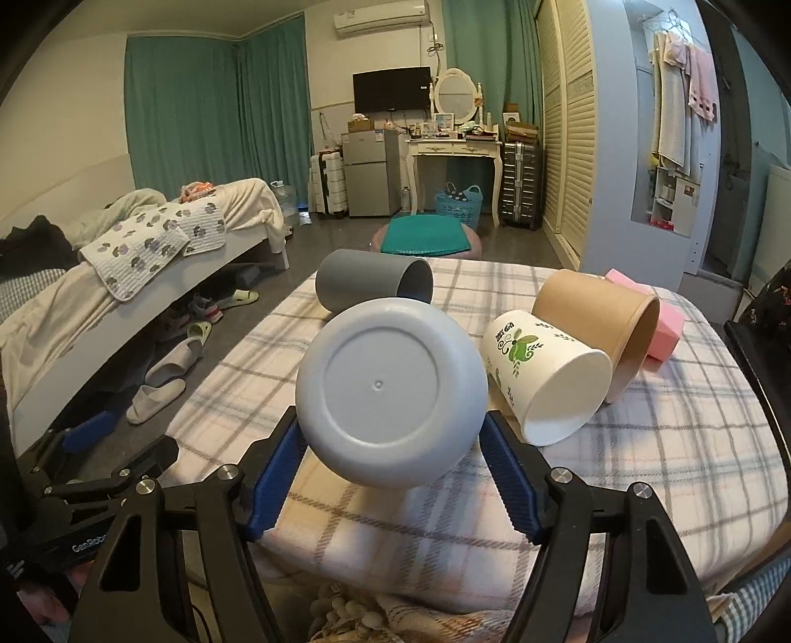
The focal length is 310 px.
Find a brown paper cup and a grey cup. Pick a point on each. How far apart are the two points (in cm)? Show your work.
Brown paper cup: at (598, 322), depth ≈ 17.0 cm
Grey cup: at (366, 287), depth ≈ 26.4 cm
Difference across the image ≈ 16.3 cm
Depth difference = 26.4 − 17.0 = 9.4 cm
Distance = √(difference across the image² + depth difference²) = √(16.3² + 9.4²) = 18.8 cm
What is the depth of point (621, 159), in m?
0.851
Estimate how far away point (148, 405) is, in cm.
80.9
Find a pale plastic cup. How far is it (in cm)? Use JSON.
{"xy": [390, 391], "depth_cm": 9.5}
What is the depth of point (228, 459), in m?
0.180
